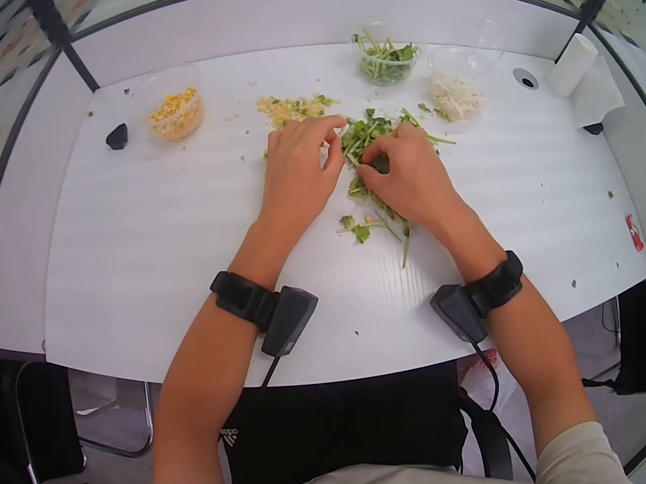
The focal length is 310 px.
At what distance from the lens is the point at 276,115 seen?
0.40 meters

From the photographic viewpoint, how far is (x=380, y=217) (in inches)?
13.90

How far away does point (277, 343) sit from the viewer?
0.29 meters

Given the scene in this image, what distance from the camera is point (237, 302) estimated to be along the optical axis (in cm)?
27.6

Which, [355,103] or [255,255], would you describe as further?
[355,103]

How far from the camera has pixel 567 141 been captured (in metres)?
0.38

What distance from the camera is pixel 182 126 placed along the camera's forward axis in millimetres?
360

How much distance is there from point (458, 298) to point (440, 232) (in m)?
0.07

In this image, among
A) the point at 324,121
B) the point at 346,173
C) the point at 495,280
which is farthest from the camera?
the point at 346,173

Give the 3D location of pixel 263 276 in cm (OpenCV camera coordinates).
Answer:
(-5.7, 3.4, 29.5)

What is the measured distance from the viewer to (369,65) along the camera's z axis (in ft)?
1.33

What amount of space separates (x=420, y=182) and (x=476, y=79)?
0.29 m

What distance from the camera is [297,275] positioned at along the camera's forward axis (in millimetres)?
338

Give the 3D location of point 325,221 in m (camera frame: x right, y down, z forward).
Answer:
(0.003, -0.023, 0.354)

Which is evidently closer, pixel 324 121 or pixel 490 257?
pixel 490 257

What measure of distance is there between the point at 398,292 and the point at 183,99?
376 millimetres

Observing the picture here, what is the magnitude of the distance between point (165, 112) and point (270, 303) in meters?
0.29

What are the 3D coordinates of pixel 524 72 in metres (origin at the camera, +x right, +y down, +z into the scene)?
(0.389, -0.314, 0.436)

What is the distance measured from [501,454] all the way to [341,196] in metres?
0.48

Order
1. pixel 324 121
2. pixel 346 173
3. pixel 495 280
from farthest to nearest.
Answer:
pixel 346 173, pixel 324 121, pixel 495 280

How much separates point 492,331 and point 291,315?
216mm

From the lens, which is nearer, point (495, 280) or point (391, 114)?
point (495, 280)

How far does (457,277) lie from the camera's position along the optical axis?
314mm
